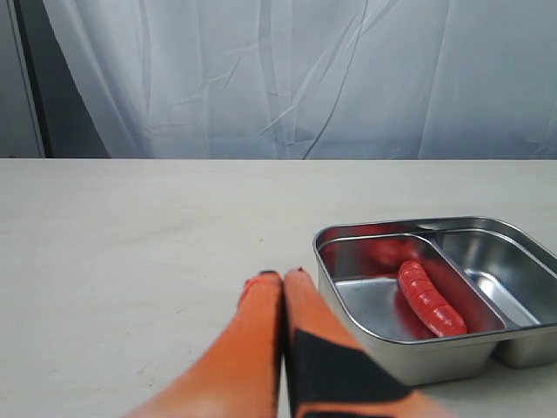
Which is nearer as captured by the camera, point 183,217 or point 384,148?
point 183,217

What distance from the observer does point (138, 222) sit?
19.63 inches

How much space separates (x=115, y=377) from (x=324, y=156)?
0.53 m

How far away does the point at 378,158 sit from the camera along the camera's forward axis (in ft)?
2.53

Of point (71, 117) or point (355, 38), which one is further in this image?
point (71, 117)

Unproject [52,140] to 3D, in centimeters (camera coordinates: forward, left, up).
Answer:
(97.1, 50.4, 10.9)

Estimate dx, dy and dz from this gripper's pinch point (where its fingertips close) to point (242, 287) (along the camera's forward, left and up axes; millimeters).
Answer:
(289, 35, -62)

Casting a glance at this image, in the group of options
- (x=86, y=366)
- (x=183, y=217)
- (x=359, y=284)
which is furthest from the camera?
(x=183, y=217)

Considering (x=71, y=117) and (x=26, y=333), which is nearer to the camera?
(x=26, y=333)

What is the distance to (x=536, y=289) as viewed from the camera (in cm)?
39.7

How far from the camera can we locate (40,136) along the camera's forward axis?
94.9 cm

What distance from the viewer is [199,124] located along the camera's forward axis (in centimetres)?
71.5

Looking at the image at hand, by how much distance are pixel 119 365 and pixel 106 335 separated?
1.35 inches

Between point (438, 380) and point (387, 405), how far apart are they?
0.30 meters

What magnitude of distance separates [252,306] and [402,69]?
2.235ft

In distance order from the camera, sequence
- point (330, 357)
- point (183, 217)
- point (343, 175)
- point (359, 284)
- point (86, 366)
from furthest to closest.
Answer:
point (343, 175), point (183, 217), point (359, 284), point (86, 366), point (330, 357)

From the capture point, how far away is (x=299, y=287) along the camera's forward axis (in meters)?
0.10

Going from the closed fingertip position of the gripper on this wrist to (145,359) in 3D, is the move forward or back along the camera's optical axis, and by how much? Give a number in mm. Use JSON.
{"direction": "forward", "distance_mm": 212}

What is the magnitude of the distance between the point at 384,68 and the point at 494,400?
0.52 meters

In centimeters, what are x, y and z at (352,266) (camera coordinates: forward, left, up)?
(42.2, -7.4, -7.6)

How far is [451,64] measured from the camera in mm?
703

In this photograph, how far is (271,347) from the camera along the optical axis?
0.08 m

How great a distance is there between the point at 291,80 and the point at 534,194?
0.40m

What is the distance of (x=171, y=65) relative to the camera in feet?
2.20

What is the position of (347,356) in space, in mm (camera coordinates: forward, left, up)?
(75, -12, -29)

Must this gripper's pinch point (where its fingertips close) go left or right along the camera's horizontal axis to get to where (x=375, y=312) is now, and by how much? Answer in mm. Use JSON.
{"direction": "right", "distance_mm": 88}

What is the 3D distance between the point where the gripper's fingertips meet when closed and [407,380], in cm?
24.0
